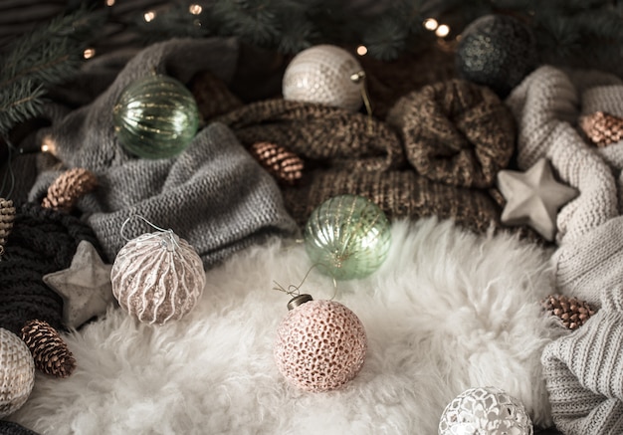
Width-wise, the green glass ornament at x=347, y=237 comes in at 7.9 cm.
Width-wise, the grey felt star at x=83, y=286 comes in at 7.6 cm.
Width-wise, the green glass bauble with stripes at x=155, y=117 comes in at 8.2 cm.
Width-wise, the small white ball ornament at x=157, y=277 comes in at 8.1 cm.
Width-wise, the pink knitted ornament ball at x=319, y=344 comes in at 8.0 cm.
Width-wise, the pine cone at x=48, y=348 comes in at 2.9 cm.
